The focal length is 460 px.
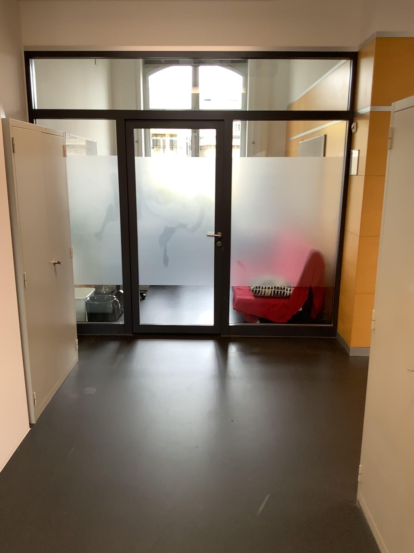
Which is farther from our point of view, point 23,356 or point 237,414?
point 237,414

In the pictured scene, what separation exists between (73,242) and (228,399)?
221cm

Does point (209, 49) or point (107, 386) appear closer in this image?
point (107, 386)

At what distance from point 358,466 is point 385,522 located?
1.09ft

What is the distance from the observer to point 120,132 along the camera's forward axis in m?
4.20

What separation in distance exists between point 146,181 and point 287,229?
55.5 inches

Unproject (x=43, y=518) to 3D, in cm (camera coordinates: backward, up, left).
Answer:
(-215, -117, 77)

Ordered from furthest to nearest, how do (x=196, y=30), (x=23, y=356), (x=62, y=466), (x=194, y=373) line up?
1. (x=196, y=30)
2. (x=194, y=373)
3. (x=23, y=356)
4. (x=62, y=466)

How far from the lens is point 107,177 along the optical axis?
4320mm

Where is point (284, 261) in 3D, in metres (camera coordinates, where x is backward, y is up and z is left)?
(-4.46, 0.09, -0.77)

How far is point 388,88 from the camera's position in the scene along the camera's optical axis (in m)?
3.63

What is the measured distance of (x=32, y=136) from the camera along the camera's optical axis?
2826 mm

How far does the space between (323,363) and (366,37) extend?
2820 millimetres

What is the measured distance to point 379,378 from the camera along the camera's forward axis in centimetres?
202

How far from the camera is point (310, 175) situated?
4.26 m

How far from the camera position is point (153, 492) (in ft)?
7.65

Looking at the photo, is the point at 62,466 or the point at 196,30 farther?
the point at 196,30

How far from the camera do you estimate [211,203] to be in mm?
4352

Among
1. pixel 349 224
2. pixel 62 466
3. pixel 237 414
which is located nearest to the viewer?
pixel 62 466

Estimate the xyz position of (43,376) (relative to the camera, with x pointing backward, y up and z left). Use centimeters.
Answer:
(-308, -71, 110)

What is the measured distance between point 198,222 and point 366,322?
5.84ft

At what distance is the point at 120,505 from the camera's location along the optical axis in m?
2.24

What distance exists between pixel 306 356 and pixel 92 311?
220cm
